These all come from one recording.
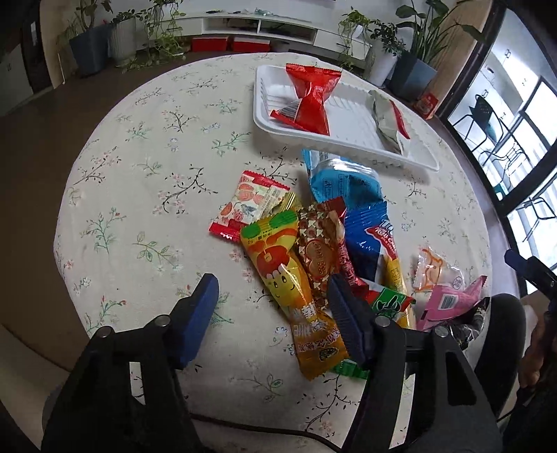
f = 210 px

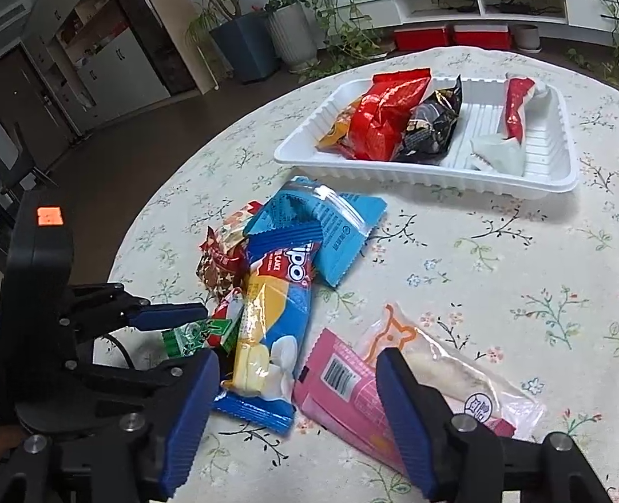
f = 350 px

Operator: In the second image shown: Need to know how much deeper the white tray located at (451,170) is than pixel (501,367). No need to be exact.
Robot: Something like 0.08 metres.
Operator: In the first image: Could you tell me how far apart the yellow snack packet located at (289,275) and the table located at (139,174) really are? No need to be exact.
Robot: That's roughly 0.18 metres.
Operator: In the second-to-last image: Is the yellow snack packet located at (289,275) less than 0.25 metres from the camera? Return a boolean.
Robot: True
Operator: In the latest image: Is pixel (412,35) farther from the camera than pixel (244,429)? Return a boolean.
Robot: True
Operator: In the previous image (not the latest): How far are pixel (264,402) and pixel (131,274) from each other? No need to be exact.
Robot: The distance is about 0.14 metres.
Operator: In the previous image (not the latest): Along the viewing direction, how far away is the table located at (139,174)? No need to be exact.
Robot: Depth: 0.19 metres.
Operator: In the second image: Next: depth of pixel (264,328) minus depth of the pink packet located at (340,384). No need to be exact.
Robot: Just about 0.03 metres.
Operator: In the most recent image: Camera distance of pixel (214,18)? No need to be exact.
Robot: Somewhere near 2.29 metres.
